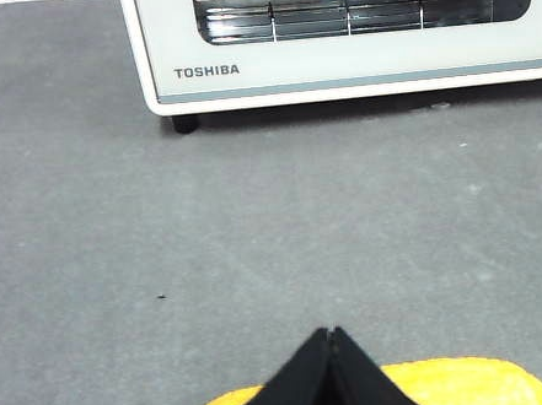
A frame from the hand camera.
Reaching the yellow vegetable @ (x=487, y=399) means the fingers travel 5 cm to the right, 5 cm down and 6 cm forward.
